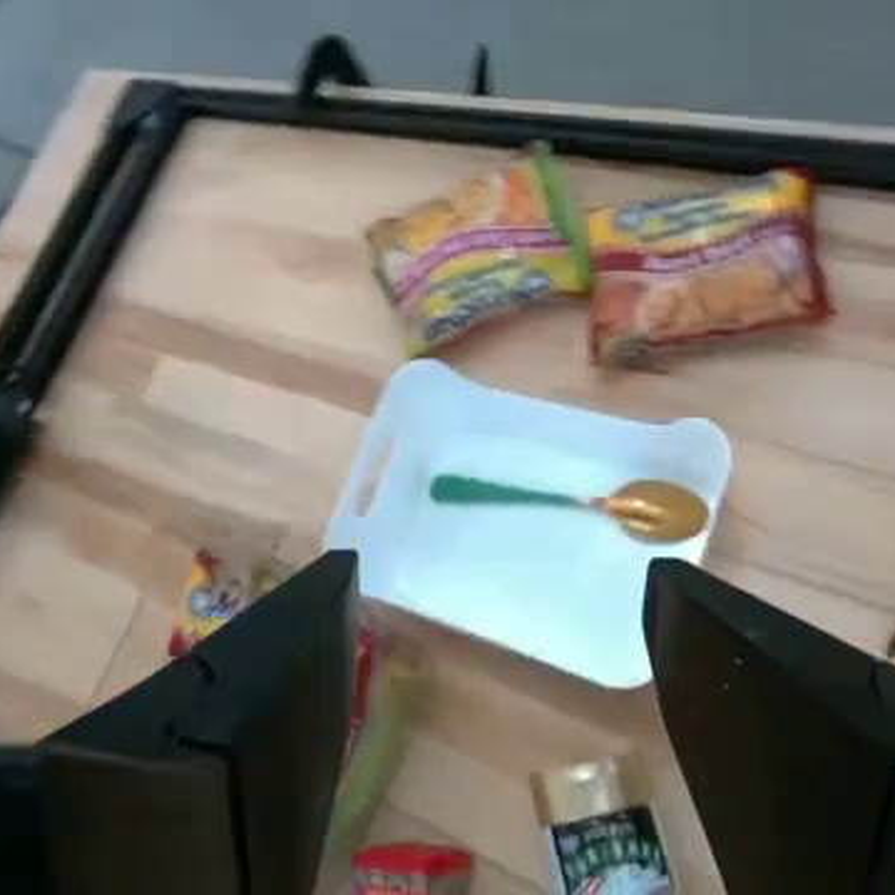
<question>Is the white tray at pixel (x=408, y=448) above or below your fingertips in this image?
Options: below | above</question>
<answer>above</answer>
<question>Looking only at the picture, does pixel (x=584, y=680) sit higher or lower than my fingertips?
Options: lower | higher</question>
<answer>lower</answer>
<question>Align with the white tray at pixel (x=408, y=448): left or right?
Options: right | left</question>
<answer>left</answer>
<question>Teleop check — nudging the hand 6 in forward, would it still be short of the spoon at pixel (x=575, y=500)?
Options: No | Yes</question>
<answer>Yes</answer>
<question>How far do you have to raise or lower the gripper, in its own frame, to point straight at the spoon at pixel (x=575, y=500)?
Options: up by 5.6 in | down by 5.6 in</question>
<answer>down by 5.6 in</answer>
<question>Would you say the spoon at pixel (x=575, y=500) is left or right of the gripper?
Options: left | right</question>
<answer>right</answer>
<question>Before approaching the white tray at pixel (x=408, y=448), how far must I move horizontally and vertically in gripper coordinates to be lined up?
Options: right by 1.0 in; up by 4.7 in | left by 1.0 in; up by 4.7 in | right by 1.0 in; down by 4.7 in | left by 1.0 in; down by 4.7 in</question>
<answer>left by 1.0 in; down by 4.7 in</answer>
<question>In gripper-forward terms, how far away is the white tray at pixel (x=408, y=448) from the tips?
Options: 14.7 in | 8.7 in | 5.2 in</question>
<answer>14.7 in</answer>
